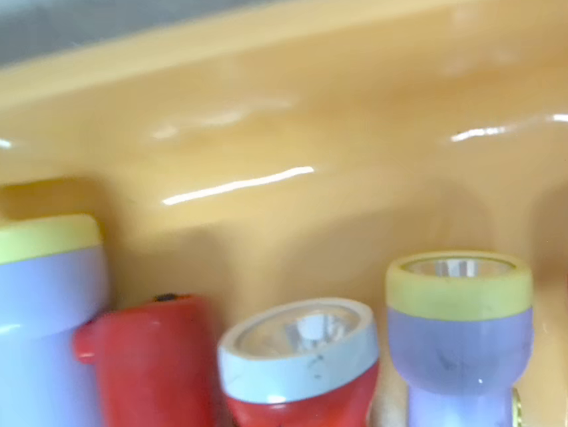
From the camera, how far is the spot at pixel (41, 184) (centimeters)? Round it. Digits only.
18
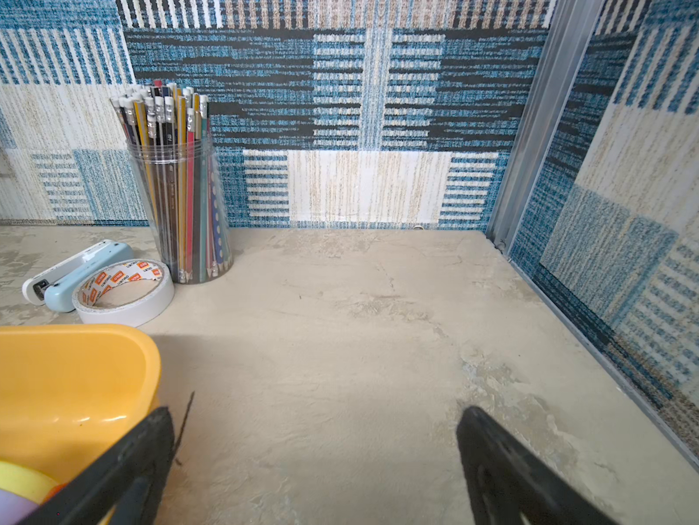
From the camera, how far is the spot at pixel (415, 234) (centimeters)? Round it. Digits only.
48
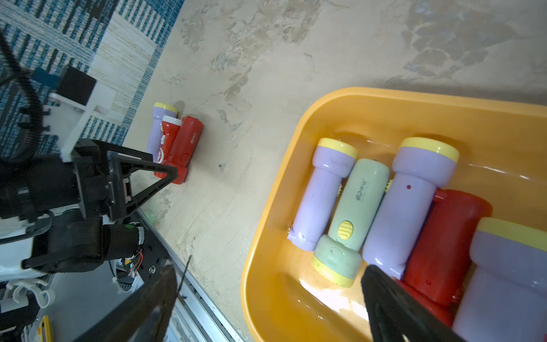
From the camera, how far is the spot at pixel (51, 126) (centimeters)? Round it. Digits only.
20
